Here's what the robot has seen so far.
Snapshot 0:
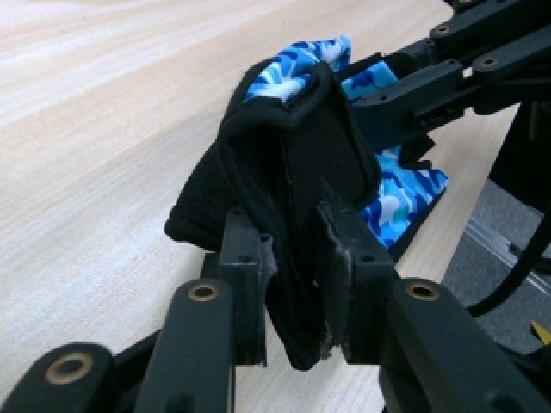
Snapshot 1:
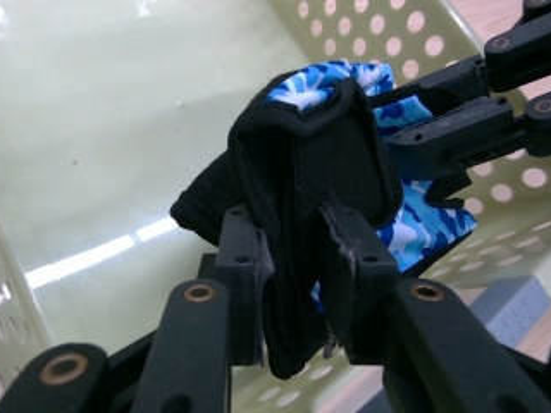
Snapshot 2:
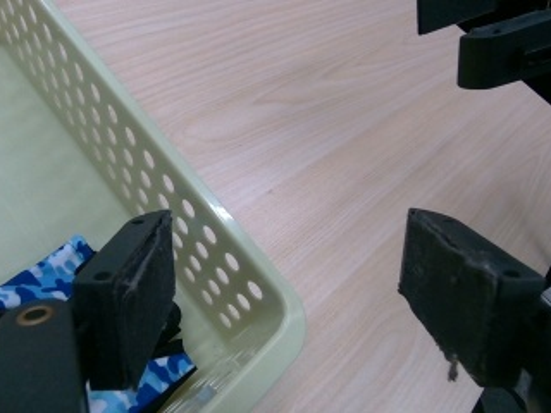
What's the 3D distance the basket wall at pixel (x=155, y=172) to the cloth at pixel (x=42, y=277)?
Roughly 7.4 cm in a straight line.

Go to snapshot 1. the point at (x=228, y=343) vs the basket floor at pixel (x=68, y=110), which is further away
The basket floor at pixel (x=68, y=110) sits farther back.

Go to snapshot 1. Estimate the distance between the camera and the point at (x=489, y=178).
Roughly 18.1 cm.

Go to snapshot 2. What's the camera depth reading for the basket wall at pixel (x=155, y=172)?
16.8 cm or so.

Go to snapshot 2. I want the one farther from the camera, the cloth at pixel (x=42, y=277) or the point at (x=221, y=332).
The point at (x=221, y=332).

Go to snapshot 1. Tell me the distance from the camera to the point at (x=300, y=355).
It's 9.2 cm away.

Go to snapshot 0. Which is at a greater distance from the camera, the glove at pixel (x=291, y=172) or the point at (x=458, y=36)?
It's the point at (x=458, y=36).

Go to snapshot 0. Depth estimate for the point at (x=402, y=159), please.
15.4 cm, roughly.

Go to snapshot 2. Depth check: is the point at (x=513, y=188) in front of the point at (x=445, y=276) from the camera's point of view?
no

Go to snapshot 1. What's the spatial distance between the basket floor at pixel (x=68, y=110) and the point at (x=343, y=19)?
My estimate is 15.4 cm.

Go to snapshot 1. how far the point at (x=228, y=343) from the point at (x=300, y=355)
Just about 4.2 cm.

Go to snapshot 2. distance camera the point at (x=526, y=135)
Its depth is about 42.3 cm.

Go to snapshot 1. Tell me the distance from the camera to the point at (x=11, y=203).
The camera is 14.4 cm from the point at (x=11, y=203).

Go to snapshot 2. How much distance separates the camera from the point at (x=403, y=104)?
That's 37.6 cm.

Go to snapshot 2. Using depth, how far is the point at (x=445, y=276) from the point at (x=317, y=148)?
Around 23.4 cm, point to point.

